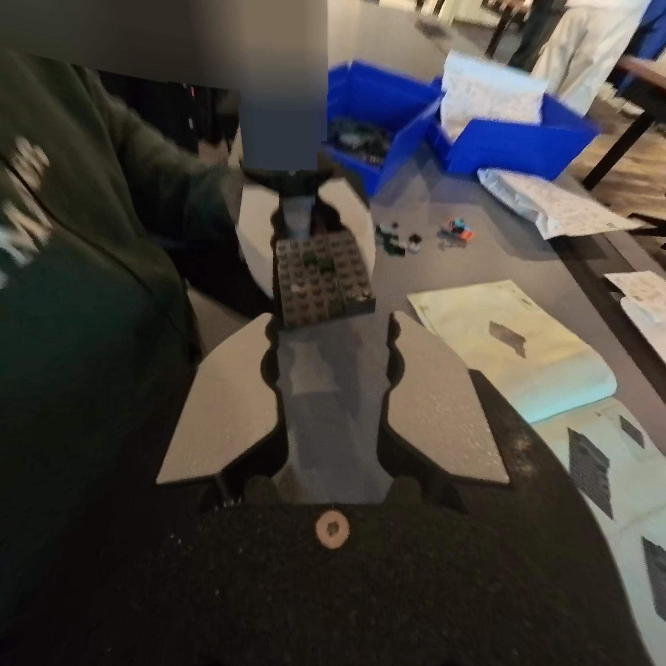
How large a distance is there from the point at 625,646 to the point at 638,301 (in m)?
0.566

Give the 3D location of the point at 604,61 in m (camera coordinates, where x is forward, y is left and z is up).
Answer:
(1.378, -1.338, 1.340)

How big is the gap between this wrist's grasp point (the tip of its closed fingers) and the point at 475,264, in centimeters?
37.0

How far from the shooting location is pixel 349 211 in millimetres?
195

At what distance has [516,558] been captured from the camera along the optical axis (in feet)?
0.150

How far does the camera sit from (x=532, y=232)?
49.8cm

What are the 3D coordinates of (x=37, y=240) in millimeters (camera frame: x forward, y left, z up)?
(140, 148, 46)

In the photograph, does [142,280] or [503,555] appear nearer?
[503,555]

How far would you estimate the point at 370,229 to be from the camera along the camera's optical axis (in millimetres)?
190

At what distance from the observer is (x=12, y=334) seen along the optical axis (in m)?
0.128

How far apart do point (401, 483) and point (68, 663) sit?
5.6 centimetres

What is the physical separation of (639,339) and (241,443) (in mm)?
543

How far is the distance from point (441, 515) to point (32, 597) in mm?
257

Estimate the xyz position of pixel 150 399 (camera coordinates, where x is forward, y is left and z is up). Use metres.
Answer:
(0.210, 0.137, -0.050)

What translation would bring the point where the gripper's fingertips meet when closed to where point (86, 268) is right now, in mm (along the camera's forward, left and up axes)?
(19, 144, 29)

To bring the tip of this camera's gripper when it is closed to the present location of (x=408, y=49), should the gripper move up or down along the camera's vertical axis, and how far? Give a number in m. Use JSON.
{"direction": "up", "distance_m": 0.938}

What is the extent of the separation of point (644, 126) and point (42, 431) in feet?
9.197

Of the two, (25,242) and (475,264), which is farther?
(475,264)

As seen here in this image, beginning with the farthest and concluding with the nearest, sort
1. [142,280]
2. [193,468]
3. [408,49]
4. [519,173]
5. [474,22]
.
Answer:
1. [474,22]
2. [408,49]
3. [519,173]
4. [142,280]
5. [193,468]

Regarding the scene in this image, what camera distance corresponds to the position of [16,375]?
0.426 ft

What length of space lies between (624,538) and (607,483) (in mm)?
44

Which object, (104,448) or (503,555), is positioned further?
(104,448)

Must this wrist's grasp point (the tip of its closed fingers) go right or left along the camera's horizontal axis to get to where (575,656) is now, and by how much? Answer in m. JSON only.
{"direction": "right", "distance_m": 0.032}

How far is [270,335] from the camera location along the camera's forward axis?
0.112m

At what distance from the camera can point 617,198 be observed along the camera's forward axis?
226.1cm

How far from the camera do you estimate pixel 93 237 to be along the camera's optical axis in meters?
0.181

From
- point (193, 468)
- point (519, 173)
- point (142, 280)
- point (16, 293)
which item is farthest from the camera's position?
point (519, 173)
